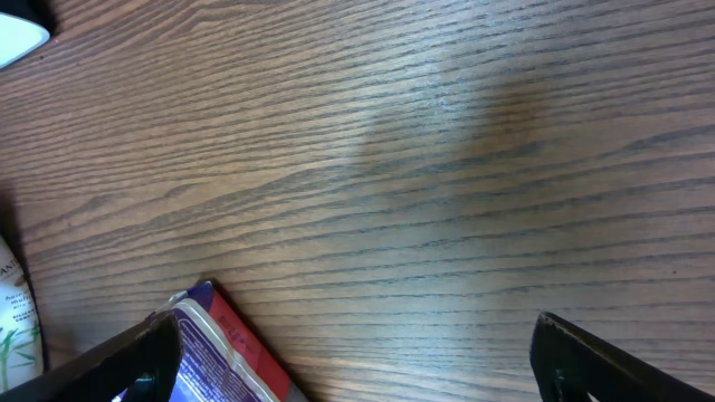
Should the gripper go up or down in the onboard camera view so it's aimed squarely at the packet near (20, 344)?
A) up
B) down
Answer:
B
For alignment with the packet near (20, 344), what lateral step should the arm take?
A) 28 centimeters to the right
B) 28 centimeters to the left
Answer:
B
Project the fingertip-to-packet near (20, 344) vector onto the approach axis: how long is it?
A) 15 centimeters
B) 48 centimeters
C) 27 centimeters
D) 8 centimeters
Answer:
A
